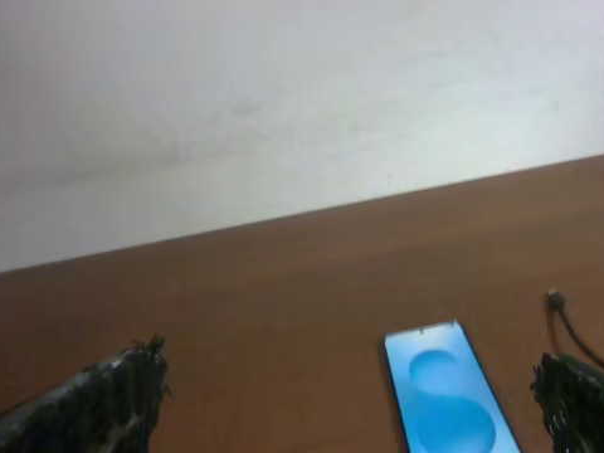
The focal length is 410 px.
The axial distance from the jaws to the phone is 14.0 cm.
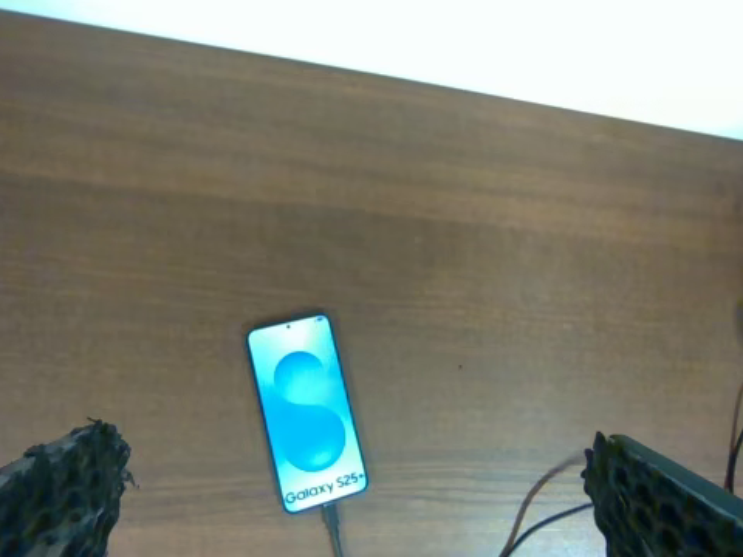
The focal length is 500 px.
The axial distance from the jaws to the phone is 26.0 cm.
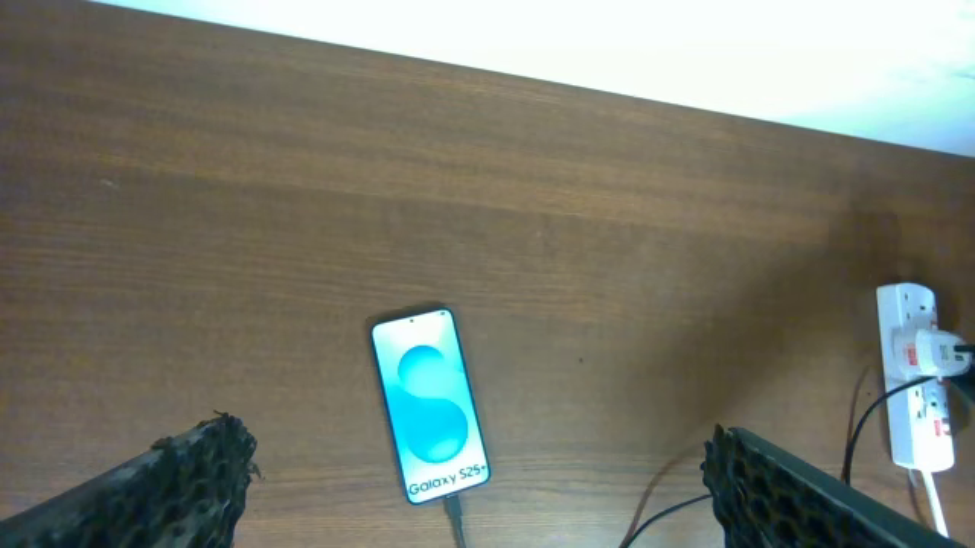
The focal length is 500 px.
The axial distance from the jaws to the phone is 25.3 cm.
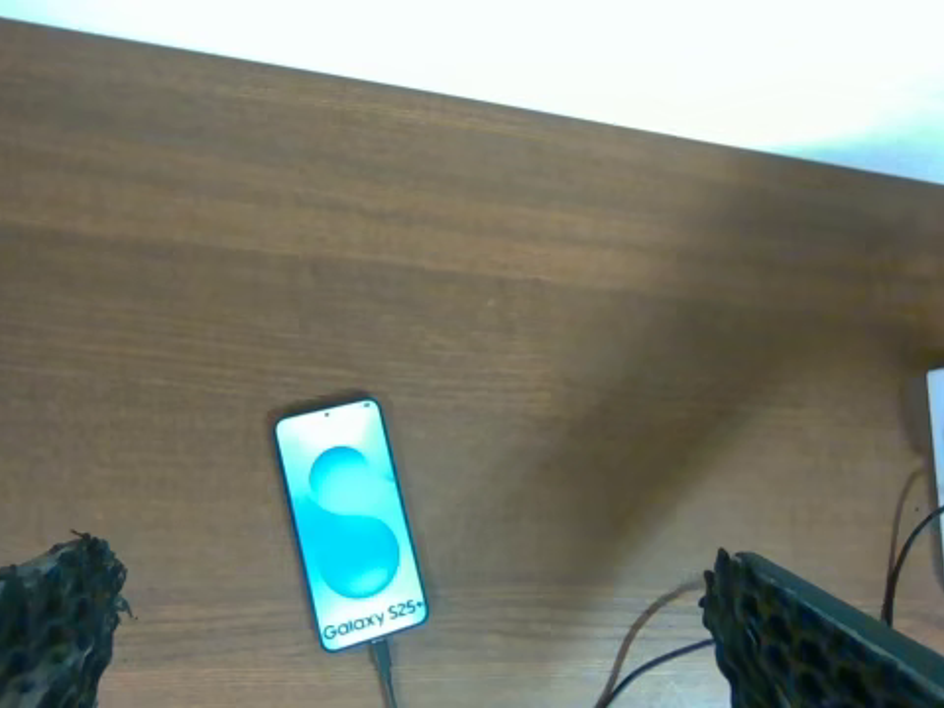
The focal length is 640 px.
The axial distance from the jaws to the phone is 27.4 cm.
